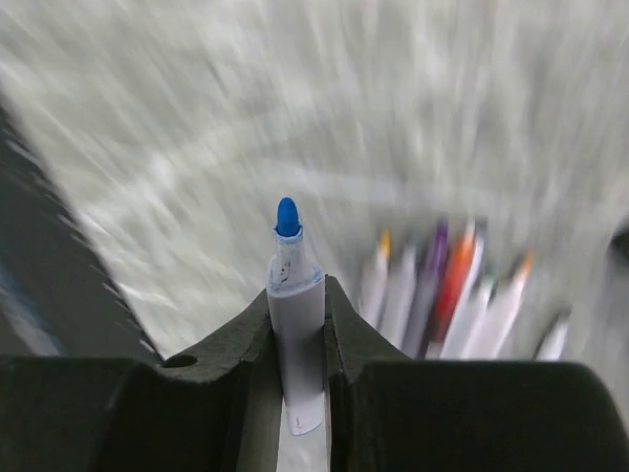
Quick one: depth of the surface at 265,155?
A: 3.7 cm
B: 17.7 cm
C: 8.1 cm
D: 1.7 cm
B
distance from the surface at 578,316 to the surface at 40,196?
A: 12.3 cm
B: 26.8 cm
B
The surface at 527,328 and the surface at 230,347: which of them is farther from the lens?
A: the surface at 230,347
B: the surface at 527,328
B
